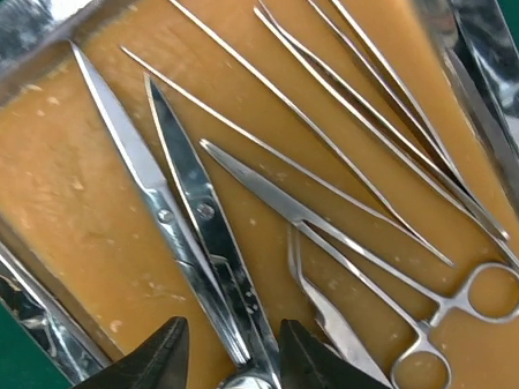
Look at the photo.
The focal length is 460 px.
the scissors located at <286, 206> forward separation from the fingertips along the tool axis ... 3.9 cm
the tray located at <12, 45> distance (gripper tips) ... 10.7 cm
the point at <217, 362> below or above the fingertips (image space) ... below
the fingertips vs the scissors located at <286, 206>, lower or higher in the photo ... lower
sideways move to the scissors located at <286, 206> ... right: 2.2 cm
